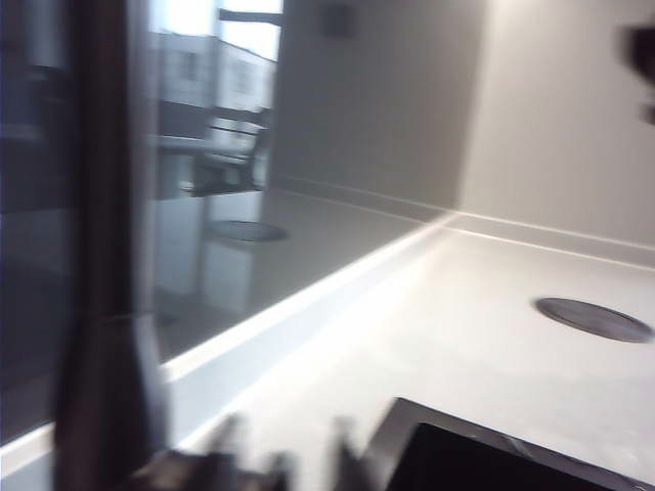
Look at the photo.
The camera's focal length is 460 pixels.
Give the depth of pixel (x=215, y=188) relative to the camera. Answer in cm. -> 33.6 centimeters
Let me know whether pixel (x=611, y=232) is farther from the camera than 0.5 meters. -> yes
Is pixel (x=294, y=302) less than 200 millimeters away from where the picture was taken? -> no
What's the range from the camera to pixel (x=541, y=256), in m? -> 1.124 meters
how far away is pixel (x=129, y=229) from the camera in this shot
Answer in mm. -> 141 millimeters
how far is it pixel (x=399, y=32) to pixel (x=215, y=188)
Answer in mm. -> 421 millimeters
